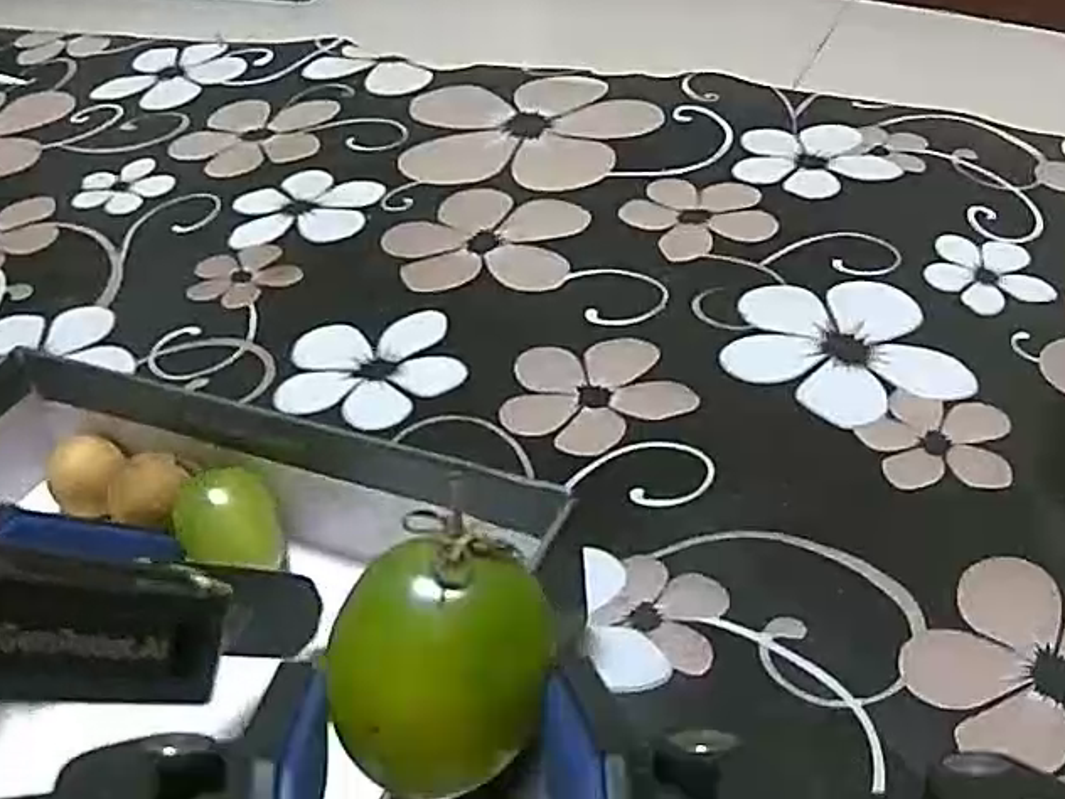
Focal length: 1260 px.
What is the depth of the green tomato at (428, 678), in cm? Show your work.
Physical size: about 2.9 cm
Edge pixels: (351, 756), (534, 573)
Size in pixels = sqrt((534 - 351)^2 + (756 - 573)^2) = 259 px
Distance = focal length * physical size / size in pixels = 1260 * 2.9 / 259 = 14.1 cm
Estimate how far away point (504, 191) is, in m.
0.453
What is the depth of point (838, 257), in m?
0.393
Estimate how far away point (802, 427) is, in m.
0.331
